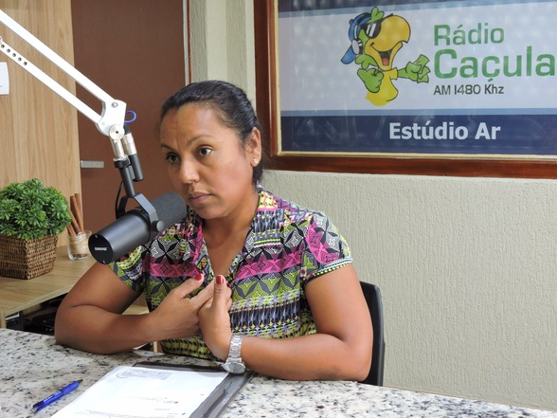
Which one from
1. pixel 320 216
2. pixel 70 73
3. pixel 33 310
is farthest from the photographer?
pixel 33 310

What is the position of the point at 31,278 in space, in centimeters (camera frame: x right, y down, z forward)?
(-86, 24, 240)

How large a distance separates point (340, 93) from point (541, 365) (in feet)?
4.40

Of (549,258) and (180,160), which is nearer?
(180,160)

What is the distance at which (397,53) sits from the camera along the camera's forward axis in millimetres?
2719

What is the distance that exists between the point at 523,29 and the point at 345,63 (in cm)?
69

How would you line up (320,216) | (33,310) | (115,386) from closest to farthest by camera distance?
(115,386)
(320,216)
(33,310)

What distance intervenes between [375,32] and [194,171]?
1541 mm

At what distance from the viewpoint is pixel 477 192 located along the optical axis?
8.74 feet

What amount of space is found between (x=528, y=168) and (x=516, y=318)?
1.91ft

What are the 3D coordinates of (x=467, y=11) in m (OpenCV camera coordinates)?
(0.71, -0.74, 2.58)

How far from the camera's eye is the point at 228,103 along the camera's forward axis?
154 cm

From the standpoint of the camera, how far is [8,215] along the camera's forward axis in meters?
2.31

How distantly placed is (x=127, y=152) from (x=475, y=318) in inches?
80.8

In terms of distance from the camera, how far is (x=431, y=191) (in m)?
2.73

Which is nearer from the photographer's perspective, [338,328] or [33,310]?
[338,328]

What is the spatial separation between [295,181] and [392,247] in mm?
510

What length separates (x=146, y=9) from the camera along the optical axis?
10.5ft

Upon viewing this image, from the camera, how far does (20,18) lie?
104 inches

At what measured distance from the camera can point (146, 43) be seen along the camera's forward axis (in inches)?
128

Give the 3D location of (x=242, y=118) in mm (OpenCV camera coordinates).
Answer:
(-83, -207, 1559)

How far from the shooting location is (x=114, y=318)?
1.49 meters

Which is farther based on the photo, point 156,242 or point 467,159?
point 467,159
